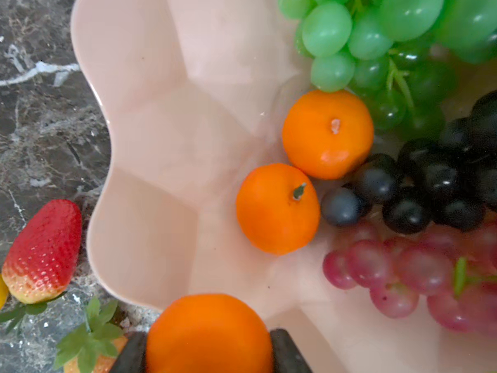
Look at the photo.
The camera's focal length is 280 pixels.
Would getting the shallow pale pink fruit bowl at (192, 67) to the orange at (209, 370) involve moving it closer to the camera or farther from the camera?
Answer: Closer.
is the orange at (209, 370) down or up from the shallow pale pink fruit bowl at (192, 67) in the photo? one word answer
Answer: Down.
